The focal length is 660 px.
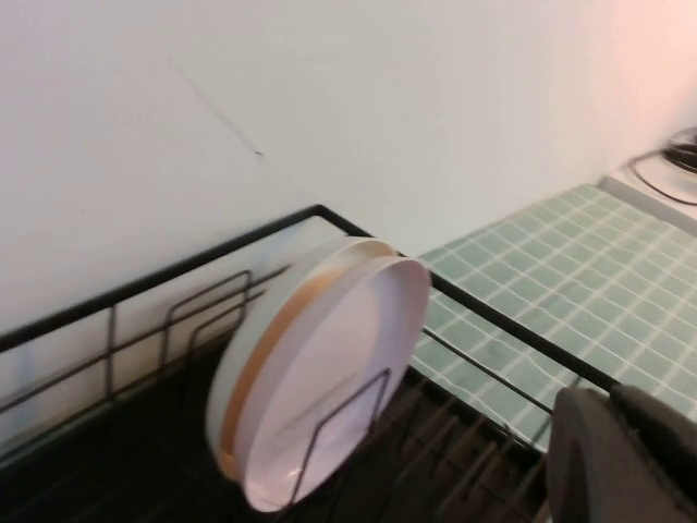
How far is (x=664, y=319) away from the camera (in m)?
0.824

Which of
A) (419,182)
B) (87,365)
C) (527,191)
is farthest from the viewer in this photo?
(527,191)

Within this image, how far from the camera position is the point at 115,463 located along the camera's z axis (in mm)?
486

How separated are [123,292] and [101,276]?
0.023m

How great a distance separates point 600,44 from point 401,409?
58.4cm

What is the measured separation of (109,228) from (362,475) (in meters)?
0.265

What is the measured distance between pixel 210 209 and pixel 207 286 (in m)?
0.077

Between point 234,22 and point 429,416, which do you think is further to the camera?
point 429,416

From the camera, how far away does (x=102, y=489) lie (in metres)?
0.465

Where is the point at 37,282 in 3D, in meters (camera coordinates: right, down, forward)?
(-0.203, 0.010, 0.432)

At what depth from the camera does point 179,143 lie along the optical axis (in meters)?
0.457

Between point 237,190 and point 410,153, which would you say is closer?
point 237,190

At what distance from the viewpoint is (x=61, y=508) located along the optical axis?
17.59 inches

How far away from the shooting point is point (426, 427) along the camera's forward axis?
57.2cm

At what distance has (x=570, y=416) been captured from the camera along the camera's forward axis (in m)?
0.104

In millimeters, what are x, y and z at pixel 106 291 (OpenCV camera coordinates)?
(-176, 17, 479)

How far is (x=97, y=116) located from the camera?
400 mm
